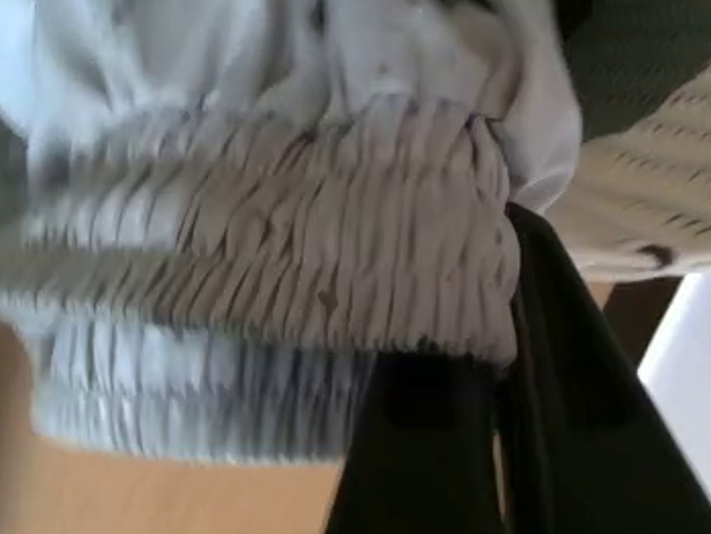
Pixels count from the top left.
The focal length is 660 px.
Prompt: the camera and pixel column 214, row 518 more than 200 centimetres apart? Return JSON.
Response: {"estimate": false}

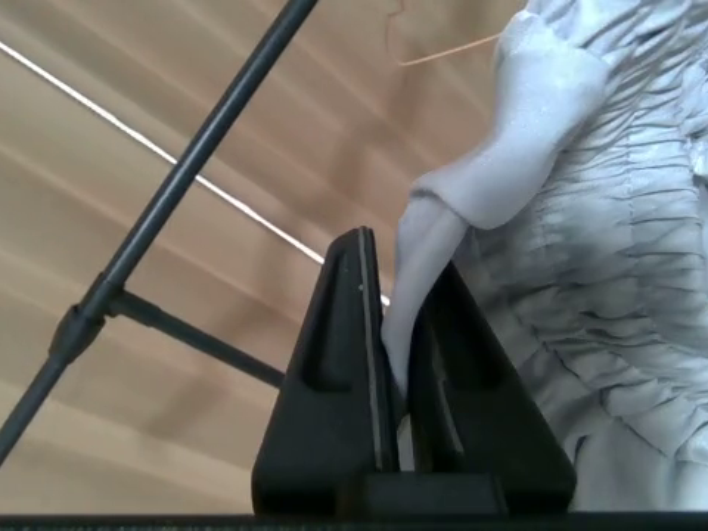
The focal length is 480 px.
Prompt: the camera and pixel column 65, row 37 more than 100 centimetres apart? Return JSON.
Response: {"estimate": false}

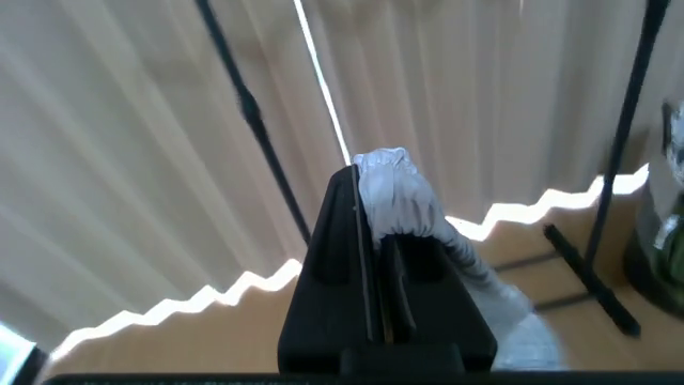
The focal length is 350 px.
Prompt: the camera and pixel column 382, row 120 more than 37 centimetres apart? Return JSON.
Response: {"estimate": true}

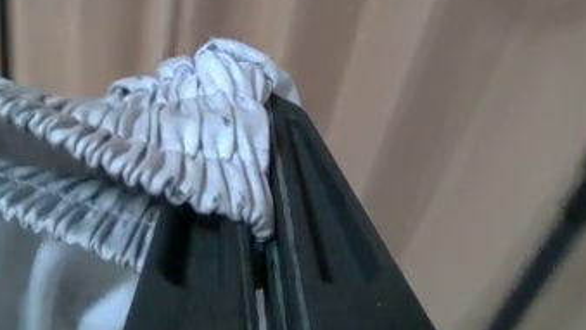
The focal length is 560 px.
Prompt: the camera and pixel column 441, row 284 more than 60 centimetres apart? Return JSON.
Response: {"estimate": true}

